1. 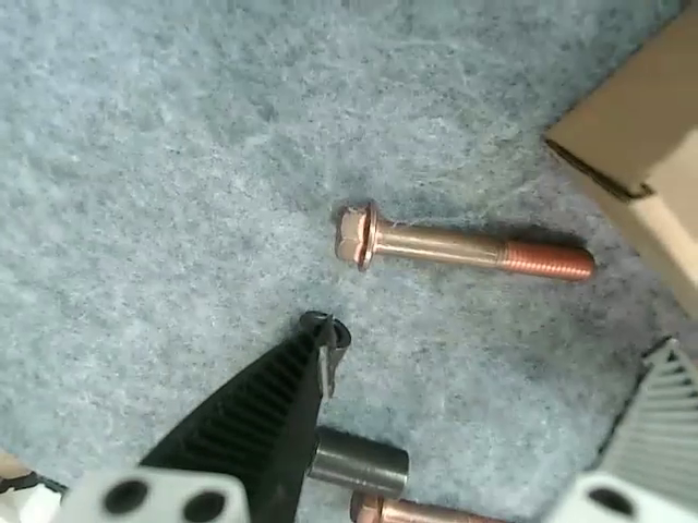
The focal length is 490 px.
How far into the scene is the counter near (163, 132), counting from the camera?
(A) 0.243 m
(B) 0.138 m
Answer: B
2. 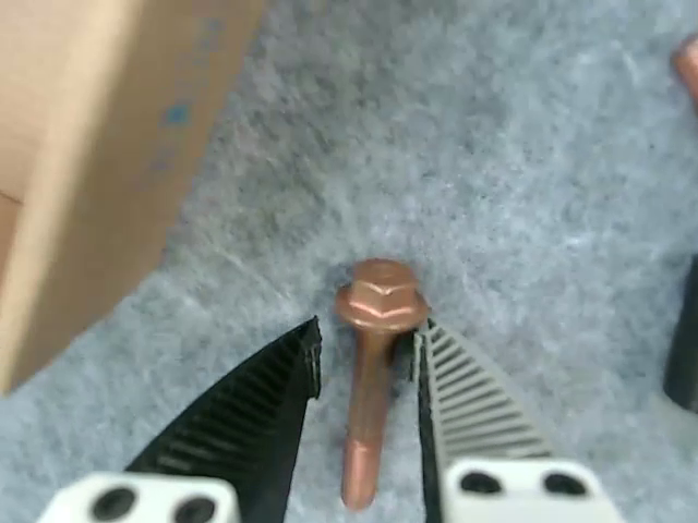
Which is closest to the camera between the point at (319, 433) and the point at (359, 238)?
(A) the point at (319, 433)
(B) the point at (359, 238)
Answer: B
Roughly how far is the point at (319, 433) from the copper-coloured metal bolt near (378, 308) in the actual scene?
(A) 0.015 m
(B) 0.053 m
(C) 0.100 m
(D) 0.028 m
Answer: B
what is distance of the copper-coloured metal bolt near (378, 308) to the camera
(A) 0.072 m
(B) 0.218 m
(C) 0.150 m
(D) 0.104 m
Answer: D
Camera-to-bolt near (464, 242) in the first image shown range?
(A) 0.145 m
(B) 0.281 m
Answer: A
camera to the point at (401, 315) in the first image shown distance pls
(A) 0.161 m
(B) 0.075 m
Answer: A
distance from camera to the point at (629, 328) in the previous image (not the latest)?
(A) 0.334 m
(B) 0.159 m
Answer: B
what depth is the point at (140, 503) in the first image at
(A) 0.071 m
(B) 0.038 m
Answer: A
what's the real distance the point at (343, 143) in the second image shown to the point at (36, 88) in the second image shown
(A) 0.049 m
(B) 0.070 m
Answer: B
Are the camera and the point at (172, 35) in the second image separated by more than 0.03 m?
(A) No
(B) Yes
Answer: B
